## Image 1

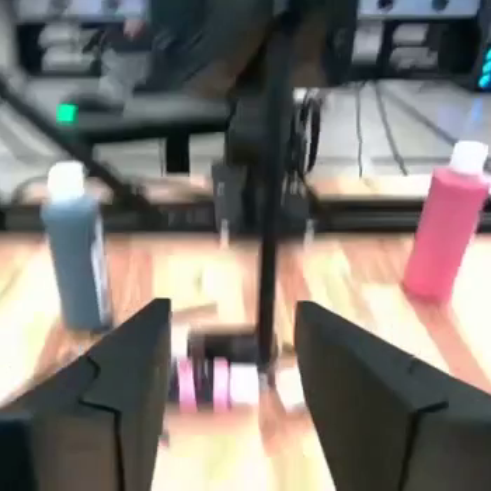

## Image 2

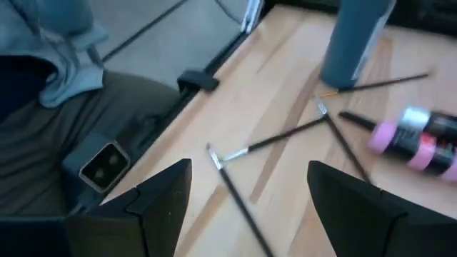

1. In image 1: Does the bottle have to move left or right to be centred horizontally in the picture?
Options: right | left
left
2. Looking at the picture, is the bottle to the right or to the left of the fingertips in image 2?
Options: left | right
right
